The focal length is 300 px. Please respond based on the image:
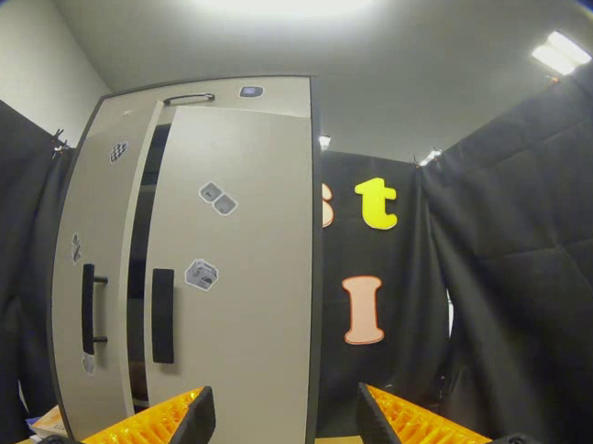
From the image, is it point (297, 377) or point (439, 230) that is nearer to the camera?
point (297, 377)

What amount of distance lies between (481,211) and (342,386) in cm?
98.9

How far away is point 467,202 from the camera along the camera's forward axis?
3.430 ft

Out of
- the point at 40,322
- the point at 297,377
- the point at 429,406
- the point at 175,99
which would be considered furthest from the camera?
the point at 429,406

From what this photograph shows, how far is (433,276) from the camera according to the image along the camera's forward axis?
45.78 inches

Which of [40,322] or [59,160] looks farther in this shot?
[59,160]

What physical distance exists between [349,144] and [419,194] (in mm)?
553

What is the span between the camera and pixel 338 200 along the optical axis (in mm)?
1337

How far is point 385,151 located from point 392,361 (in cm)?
125.6

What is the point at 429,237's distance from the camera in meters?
1.268

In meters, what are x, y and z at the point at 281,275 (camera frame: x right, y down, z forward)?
(-0.023, 0.093, 0.448)

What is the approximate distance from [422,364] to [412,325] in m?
0.206

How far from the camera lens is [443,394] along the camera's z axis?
928 millimetres

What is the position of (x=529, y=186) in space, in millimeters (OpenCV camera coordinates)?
(741, -171, 719)

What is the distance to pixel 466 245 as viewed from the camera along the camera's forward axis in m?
1.027

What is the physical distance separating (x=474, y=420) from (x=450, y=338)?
42.2 cm

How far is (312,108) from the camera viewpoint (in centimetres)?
59.3

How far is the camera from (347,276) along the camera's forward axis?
1.213m

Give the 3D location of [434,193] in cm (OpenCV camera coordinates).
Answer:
(65.3, -17.4, 128.4)

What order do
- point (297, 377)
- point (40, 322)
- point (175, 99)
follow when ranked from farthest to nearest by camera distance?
point (40, 322) → point (175, 99) → point (297, 377)

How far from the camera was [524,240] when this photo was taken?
72.6cm

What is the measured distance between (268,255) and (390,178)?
44.76 inches

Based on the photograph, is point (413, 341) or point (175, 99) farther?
point (413, 341)
